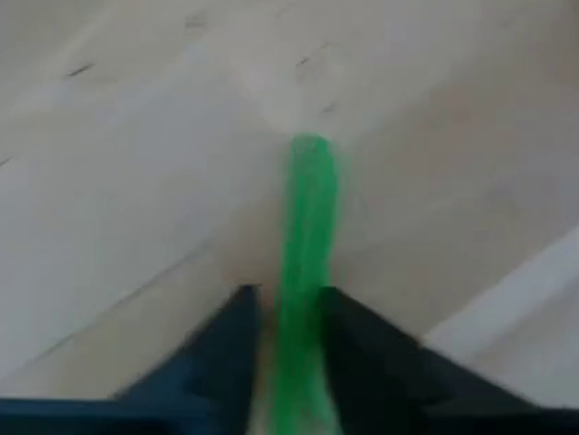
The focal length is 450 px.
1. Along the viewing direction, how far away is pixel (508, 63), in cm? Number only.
10.5
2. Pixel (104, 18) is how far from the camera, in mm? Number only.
99
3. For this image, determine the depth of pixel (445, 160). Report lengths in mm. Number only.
102
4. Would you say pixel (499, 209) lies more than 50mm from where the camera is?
yes
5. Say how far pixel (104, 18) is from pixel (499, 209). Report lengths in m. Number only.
0.097
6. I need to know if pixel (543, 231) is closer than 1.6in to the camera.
no
